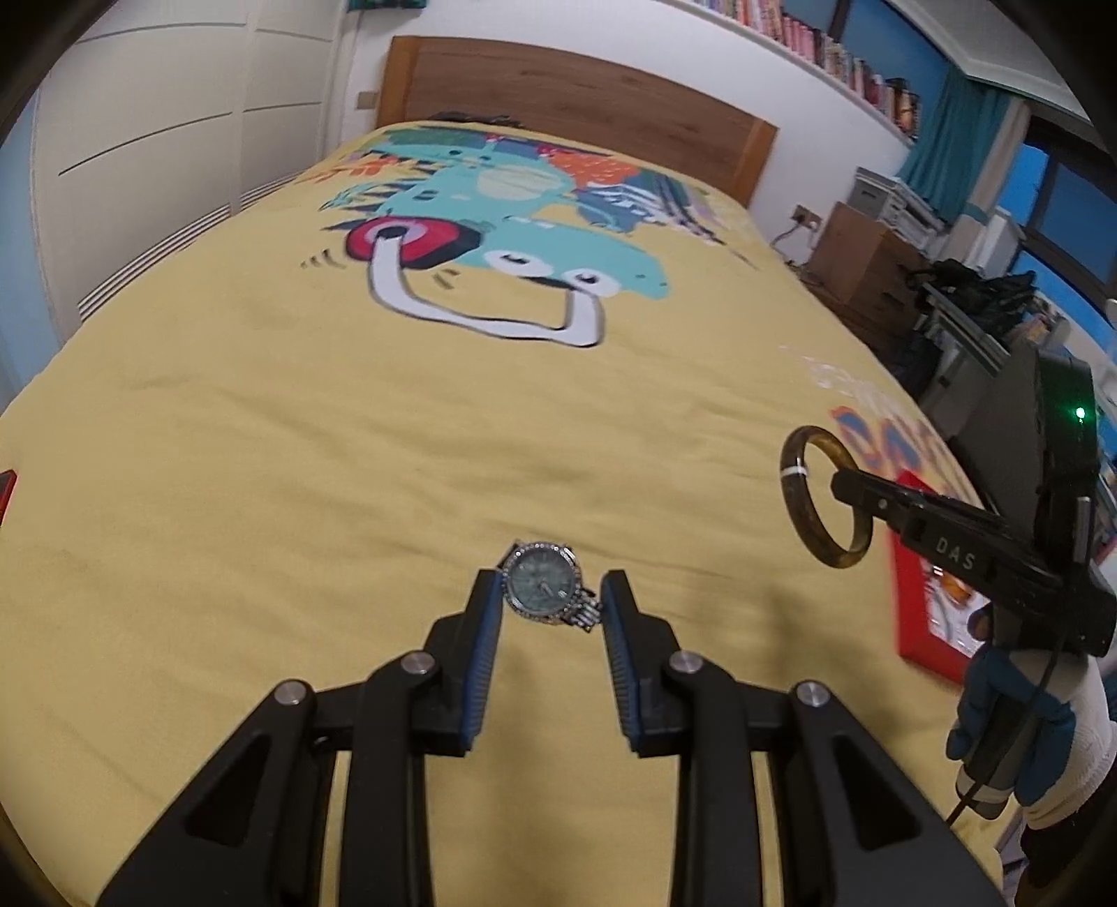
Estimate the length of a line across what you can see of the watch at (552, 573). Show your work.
Real size ~ 2.3 cm
Edges: (542, 623), (559, 544)
Apparent size = sqrt((559 - 542)**2 + (623 - 544)**2) = 81 px
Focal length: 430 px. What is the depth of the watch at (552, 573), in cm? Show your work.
Depth = focal length * real size / apparent size = 430 * 2.3 / 81 = 12.2 cm
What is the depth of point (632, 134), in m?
1.261
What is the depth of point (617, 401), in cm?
33.8
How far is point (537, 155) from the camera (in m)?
1.032
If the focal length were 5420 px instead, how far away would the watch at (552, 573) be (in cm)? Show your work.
Depth = focal length * real size / apparent size = 5420 * 2.3 / 81 = 153.9 cm
